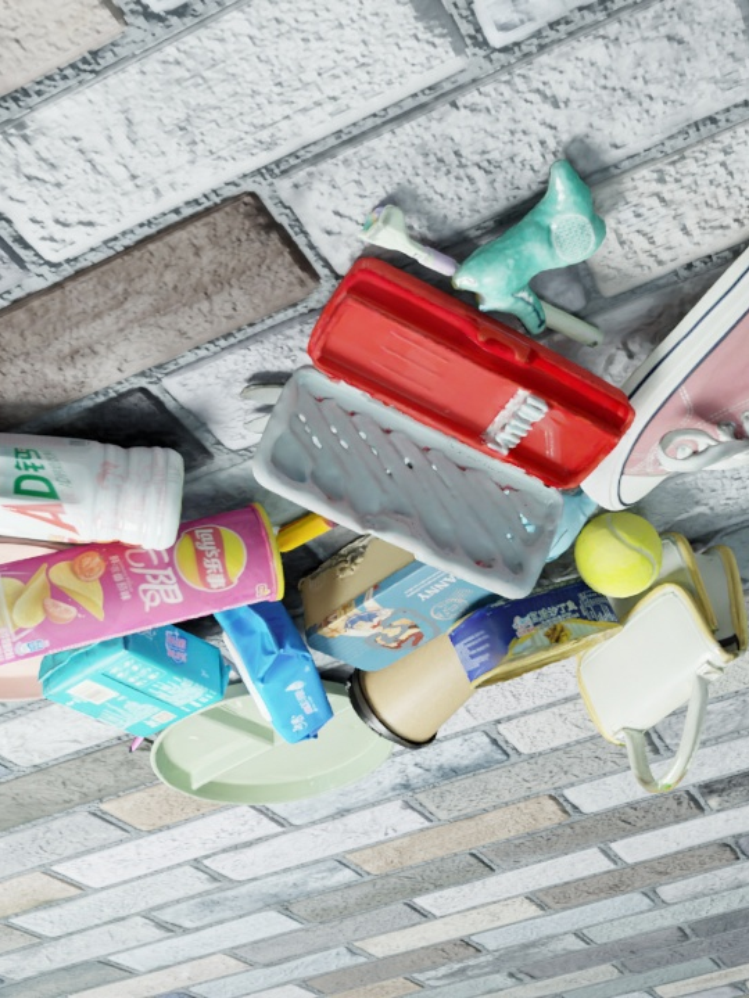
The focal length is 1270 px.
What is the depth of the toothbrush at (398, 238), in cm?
75.4
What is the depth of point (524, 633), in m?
0.95
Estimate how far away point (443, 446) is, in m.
0.74
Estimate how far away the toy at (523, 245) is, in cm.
72.4
